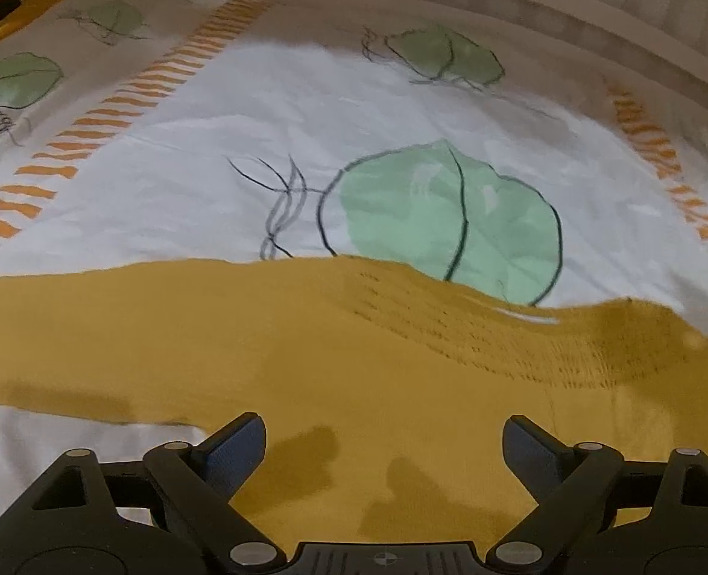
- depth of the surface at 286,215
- 38.5cm.
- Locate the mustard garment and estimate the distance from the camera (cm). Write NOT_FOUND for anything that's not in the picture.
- 330,351, 27.3cm
